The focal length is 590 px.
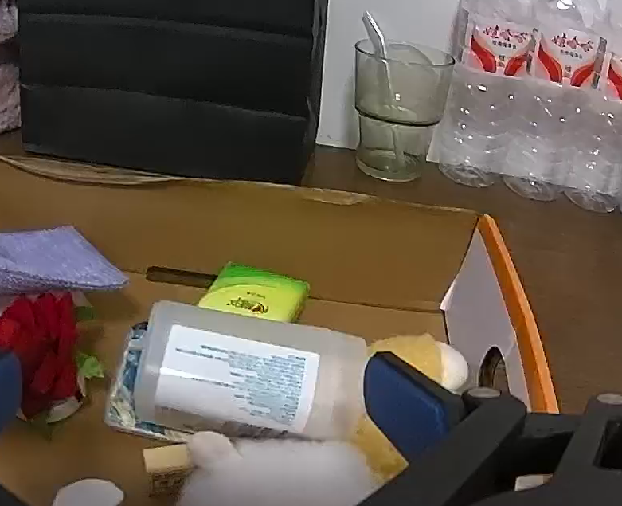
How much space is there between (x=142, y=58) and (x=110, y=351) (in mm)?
252

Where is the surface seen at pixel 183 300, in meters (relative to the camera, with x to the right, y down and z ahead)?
(-0.074, 0.028, 0.341)

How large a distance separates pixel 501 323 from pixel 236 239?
15.5cm

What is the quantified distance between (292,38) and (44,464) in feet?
1.066

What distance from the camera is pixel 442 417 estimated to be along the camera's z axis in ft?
0.355

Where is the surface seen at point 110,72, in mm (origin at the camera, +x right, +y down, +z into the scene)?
(-160, -147, 446)

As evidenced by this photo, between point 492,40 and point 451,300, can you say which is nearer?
point 451,300

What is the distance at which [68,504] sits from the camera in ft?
0.674

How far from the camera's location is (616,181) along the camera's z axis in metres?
0.513

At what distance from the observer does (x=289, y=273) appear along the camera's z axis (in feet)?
1.138

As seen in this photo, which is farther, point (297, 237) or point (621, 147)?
point (621, 147)

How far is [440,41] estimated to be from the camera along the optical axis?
513 millimetres

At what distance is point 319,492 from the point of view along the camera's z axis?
0.189 meters

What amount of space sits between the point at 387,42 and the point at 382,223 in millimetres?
262

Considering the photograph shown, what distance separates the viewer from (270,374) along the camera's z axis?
0.210m

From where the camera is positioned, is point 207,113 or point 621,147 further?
point 621,147

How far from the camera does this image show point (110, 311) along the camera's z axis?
32.5cm

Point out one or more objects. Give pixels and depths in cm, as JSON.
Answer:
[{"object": "labelled plastic bottle", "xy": [245, 373], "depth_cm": 20.9}, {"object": "small white cap", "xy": [88, 502], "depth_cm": 20.7}, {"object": "cardboard box", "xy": [464, 257], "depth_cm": 33.4}]
